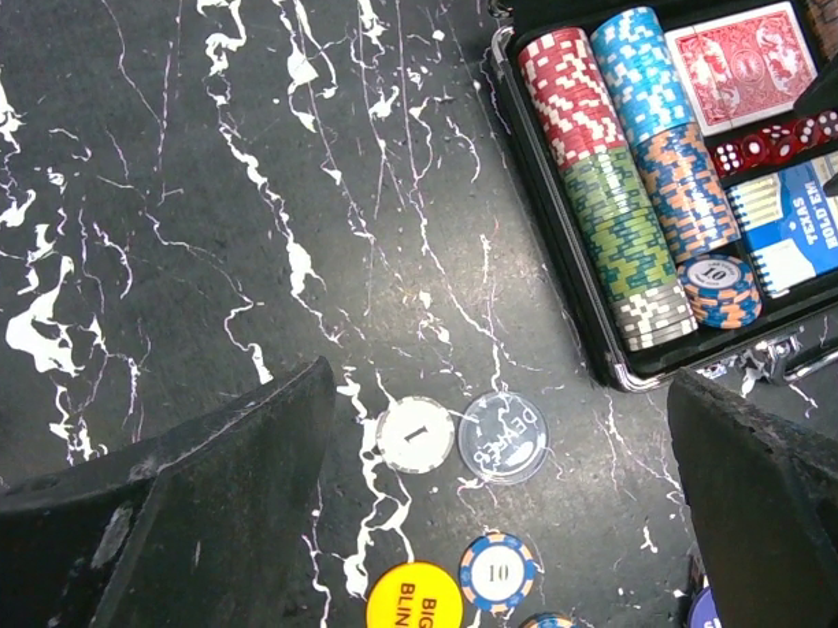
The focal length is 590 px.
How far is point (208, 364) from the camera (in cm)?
29.8
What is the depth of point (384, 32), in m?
0.33
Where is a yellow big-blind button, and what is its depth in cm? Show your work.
Location: (416, 601)
Endpoints: (370, 595), (460, 595)
Span in pixels = 460 - 370 = 90 px
Real span ≈ 4.6 cm
Distance = focal length * real span / span in pixels = 590 * 4.6 / 90 = 30.2 cm
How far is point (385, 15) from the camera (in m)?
0.34
